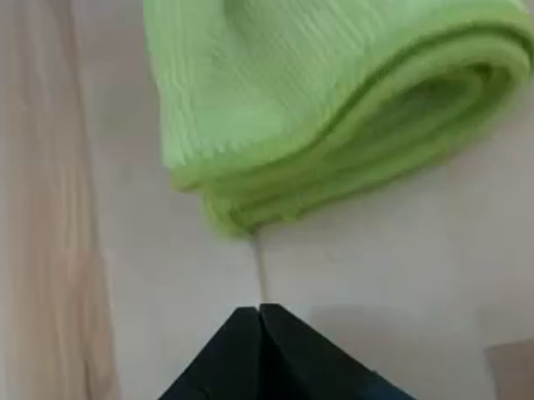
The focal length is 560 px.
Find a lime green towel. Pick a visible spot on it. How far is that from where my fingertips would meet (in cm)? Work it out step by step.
Where the fingertips would meet: pixel (254, 331), depth: about 11.0 cm
Lime green towel: pixel (341, 28), depth: about 9.7 cm
Ahead = object depth - fingertip depth = 9.7 - 11.0 = -1.3 cm
Right of the fingertips: about 1.4 cm
Down from the fingertips: about -5.5 cm
Straight-line distance = sqrt(ahead^2 + right^2 + down^2) = sqrt((-1.3)^2 + 1.4^2 + (-5.5)^2) = 5.8 cm
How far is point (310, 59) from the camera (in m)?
0.100
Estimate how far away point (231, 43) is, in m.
0.111
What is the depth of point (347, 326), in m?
0.122
